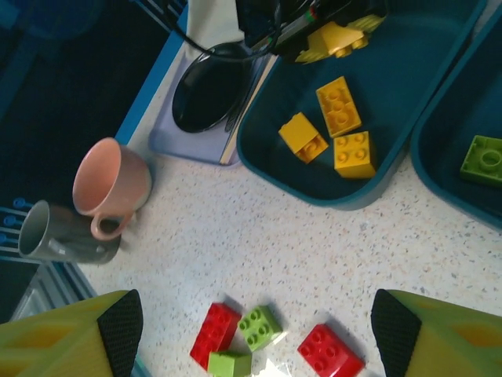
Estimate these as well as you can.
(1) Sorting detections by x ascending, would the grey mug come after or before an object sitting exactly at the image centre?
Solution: before
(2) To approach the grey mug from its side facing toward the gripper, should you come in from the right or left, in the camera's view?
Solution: right
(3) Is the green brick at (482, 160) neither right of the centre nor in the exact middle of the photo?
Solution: no
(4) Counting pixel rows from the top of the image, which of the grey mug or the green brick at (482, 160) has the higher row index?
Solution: the grey mug
